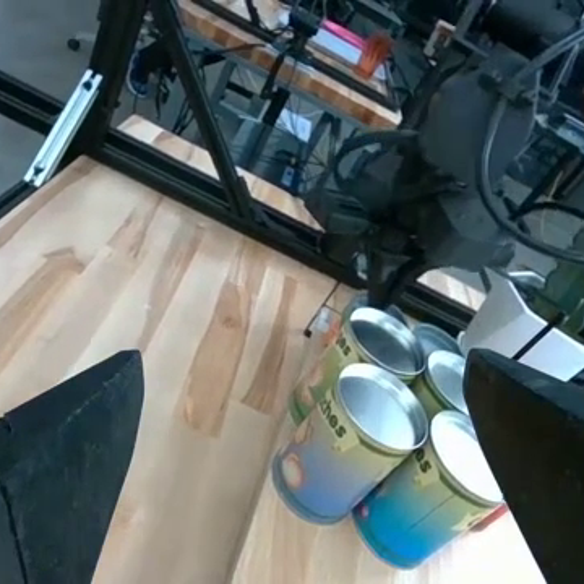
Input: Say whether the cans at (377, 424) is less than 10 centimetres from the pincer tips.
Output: nope
